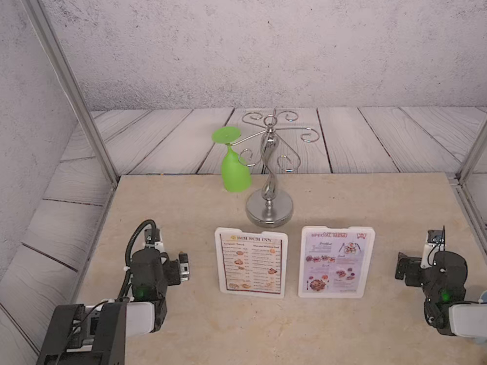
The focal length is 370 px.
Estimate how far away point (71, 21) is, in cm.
89.2
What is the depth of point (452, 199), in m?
1.18
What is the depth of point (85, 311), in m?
0.53
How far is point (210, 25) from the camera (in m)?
0.91
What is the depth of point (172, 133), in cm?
114.4
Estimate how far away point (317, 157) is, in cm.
121.8
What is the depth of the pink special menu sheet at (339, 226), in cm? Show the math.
Actual size ≈ 16.7 cm
Opposite edges: (302, 225), (376, 228)
Apparent size = √((376 - 302)² + (228 - 225)²) = 74 px
Depth = focal length × actual size / apparent size = 370 × 16.7 / 74 = 83.5 cm
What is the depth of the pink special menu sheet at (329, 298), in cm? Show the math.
Actual size ≈ 16.2 cm
Opposite edges: (297, 297), (361, 298)
Apparent size = √((361 - 297)² + (298 - 297)²) = 64 px
Depth = focal length × actual size / apparent size = 370 × 16.2 / 64 = 93.7 cm
